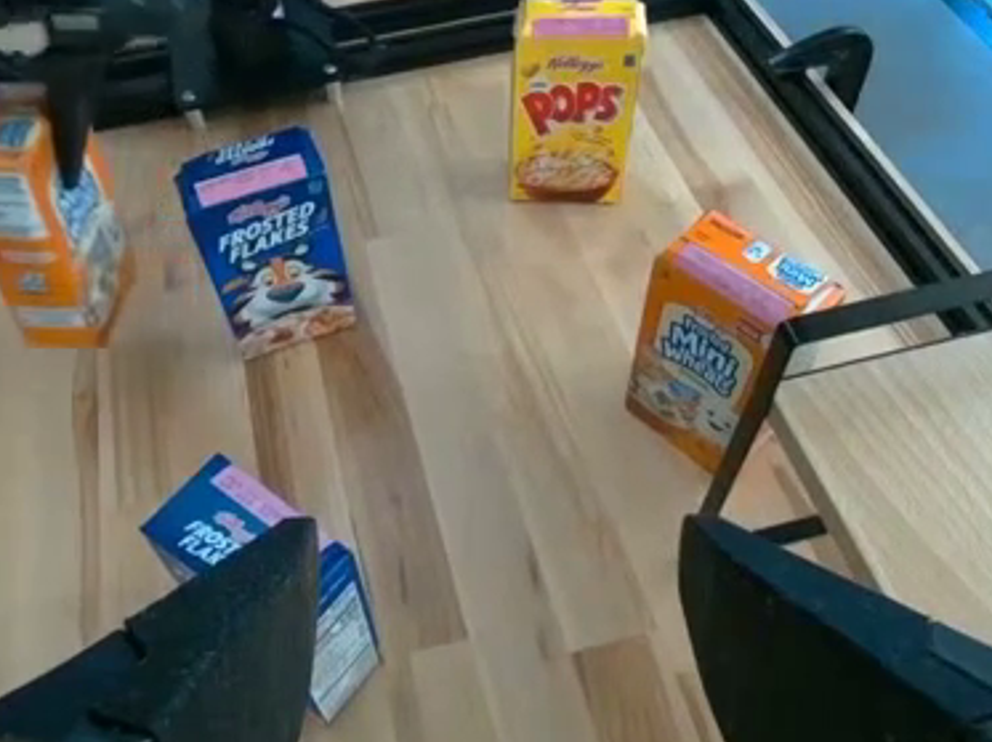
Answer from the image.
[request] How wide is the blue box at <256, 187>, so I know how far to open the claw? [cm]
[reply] roughly 7.1cm
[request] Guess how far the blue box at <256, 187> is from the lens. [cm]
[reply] roughly 42.8cm
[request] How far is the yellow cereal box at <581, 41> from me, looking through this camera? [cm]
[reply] roughly 49.1cm
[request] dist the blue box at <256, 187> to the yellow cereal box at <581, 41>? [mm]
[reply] roughly 209mm
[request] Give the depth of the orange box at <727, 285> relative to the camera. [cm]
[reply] roughly 37.1cm
